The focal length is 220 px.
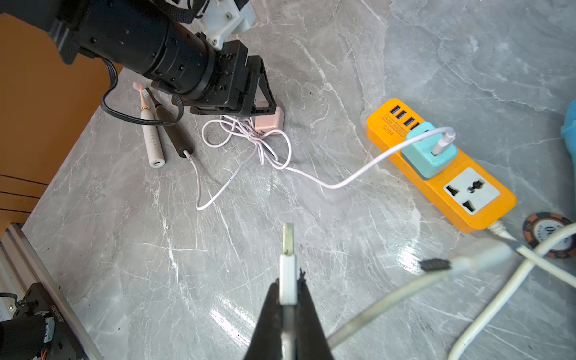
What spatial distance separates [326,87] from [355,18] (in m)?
0.130

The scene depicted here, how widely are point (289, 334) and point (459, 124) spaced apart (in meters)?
0.304

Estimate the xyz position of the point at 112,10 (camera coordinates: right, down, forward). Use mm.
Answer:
(-123, -111, 147)

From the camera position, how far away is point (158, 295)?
0.340 metres

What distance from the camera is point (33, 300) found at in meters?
0.415

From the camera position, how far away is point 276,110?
0.328 metres

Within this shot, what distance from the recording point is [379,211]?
26.8cm

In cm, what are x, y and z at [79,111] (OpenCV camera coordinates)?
(-53.5, -16.5, 55.0)

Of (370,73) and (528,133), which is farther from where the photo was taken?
(370,73)

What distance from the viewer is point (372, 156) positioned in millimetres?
288

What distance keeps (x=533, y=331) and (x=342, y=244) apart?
177 mm

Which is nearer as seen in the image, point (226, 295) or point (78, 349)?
point (226, 295)

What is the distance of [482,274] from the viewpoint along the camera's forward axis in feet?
0.730

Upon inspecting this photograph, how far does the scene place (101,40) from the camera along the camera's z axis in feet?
0.502

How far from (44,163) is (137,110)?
287 mm

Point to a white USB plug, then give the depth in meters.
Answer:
[287,270], 0.088 meters

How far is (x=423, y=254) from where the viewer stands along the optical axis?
0.243m

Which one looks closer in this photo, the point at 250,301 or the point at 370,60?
the point at 250,301
